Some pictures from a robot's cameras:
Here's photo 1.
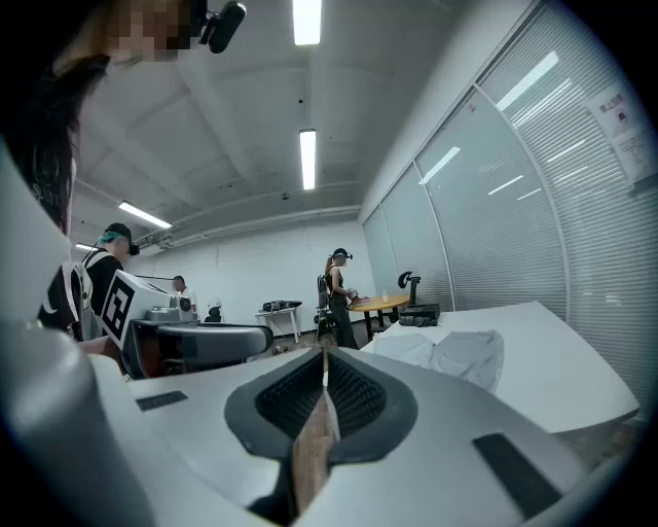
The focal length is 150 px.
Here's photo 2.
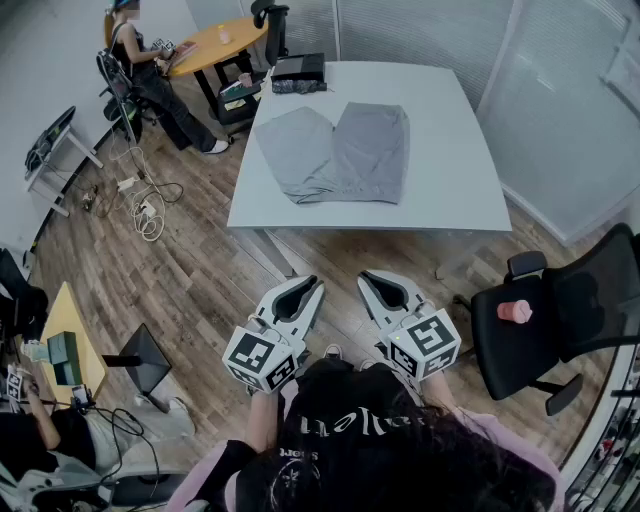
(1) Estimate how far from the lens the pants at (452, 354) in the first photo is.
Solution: ~0.47 metres.
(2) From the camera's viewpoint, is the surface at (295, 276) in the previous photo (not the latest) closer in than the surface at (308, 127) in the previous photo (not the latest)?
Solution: Nope.
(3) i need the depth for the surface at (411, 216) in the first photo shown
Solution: ~1.84 metres.
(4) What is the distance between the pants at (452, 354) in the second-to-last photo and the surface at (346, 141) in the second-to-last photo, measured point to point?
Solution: ~3.26 metres.
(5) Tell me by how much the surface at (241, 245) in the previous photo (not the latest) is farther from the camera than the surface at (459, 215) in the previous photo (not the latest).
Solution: ~2.22 metres.
